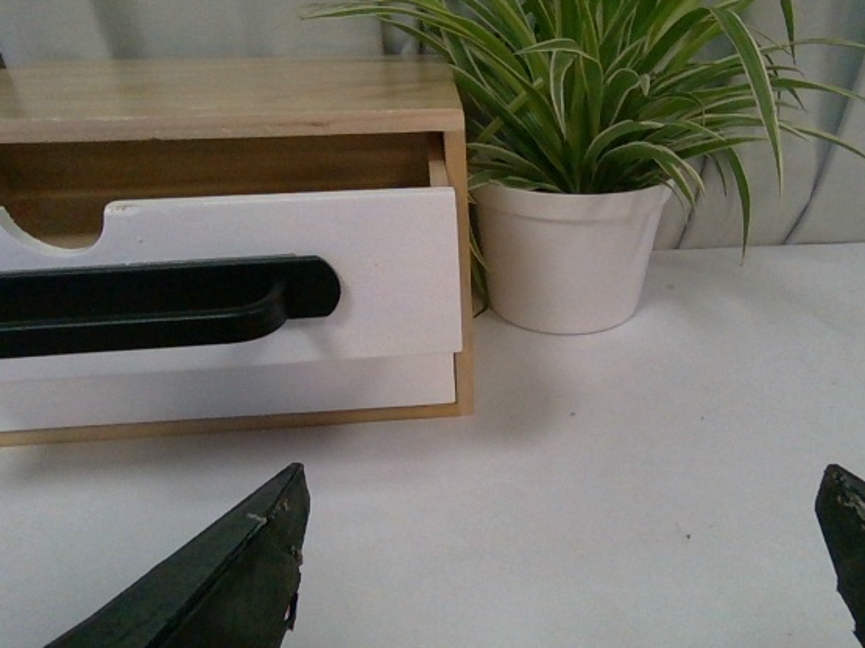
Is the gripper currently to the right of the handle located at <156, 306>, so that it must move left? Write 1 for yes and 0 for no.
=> 1
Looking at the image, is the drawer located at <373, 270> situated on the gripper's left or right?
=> Left.
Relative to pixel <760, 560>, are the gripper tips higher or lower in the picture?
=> Higher.
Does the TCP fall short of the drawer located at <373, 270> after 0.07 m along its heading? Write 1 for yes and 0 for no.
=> 1
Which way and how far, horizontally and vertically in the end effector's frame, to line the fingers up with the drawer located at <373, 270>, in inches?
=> Left by 2.5 in; down by 1.6 in.
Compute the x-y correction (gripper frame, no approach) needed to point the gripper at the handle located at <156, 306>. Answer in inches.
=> Left by 6.0 in; down by 1.9 in.
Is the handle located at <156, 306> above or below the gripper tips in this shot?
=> Above.
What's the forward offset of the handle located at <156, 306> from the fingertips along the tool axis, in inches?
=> 6.1 in.
